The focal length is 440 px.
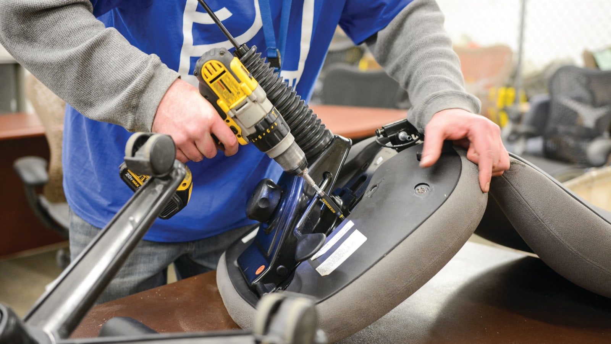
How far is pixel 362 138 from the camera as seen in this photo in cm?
210

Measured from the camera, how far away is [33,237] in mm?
2406

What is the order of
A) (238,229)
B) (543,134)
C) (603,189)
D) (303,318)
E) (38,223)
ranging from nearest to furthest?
(303,318)
(238,229)
(603,189)
(38,223)
(543,134)

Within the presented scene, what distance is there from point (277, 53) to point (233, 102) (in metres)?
0.17

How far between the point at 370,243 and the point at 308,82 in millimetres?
461

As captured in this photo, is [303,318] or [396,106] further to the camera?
[396,106]

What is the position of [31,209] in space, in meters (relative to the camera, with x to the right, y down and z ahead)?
(-1.45, 0.20, 2.33)

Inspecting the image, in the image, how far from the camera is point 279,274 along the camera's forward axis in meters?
0.61

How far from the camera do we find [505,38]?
4070mm

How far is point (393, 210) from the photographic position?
552 millimetres

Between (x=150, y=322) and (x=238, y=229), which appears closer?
(x=150, y=322)

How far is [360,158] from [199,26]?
1.13ft

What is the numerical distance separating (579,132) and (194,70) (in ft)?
9.74

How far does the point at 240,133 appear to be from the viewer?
627 mm

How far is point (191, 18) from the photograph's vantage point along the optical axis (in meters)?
0.70

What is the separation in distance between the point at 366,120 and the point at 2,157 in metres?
1.83

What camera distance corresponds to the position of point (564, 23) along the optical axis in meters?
3.79

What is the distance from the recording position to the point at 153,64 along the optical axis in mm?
574

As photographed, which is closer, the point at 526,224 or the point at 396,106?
the point at 526,224

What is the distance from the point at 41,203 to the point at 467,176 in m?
1.65

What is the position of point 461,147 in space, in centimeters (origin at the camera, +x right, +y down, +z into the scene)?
(22, -3, 61)

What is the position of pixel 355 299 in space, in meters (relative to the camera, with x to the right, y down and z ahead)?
(0.06, 0.14, 0.49)

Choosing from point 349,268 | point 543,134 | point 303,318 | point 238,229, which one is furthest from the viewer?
point 543,134
